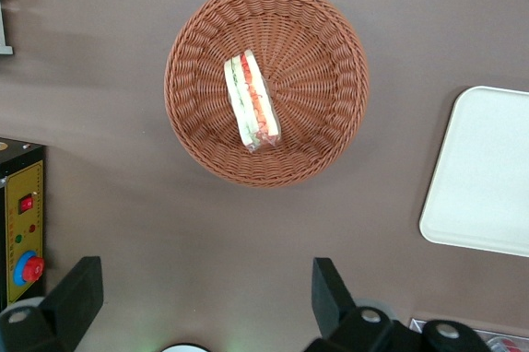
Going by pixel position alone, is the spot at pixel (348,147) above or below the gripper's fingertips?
above
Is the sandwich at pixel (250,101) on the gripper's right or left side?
right
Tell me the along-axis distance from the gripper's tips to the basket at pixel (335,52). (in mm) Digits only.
386
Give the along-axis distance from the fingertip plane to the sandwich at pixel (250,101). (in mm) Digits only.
329
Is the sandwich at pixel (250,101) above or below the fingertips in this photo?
above
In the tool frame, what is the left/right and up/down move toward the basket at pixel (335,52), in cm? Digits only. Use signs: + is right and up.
(16.0, 13.2)
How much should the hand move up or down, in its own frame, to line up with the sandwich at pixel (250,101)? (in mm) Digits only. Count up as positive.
61
